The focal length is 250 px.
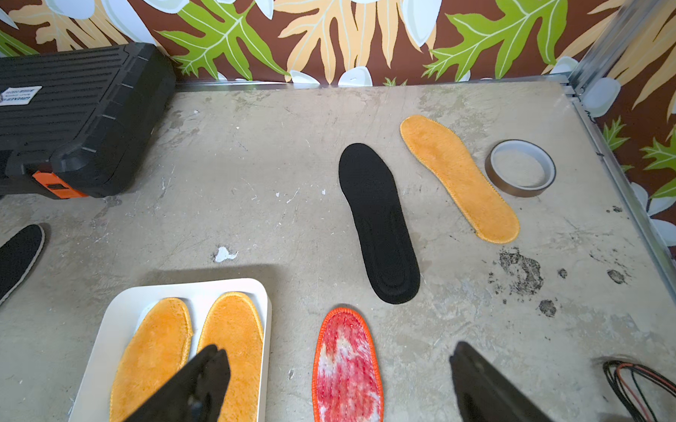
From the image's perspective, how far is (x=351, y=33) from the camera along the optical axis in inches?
17.17

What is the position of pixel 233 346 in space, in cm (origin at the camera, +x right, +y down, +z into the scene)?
(-11.8, 14.3, 28.4)

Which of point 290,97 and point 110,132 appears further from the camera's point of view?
point 290,97

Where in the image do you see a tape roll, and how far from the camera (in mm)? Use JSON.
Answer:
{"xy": [519, 167], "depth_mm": 382}

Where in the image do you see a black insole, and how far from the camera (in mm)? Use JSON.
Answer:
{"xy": [379, 222], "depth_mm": 349}

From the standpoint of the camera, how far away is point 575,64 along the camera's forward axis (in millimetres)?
484

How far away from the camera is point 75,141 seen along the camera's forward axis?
33.9 centimetres

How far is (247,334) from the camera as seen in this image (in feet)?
0.95

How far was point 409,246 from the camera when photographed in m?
0.33

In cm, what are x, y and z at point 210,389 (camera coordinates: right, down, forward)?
(-4.5, 5.9, 8.8)

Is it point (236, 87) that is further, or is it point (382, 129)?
point (236, 87)

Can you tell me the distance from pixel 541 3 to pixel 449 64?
0.463 ft

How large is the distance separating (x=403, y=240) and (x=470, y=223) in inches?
3.82

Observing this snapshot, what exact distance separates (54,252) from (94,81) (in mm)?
255

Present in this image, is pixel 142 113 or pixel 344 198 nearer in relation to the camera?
pixel 344 198

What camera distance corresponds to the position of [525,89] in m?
0.46

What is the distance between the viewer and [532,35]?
1.437 ft

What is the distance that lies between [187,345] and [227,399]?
0.07 meters

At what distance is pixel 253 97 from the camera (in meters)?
0.50
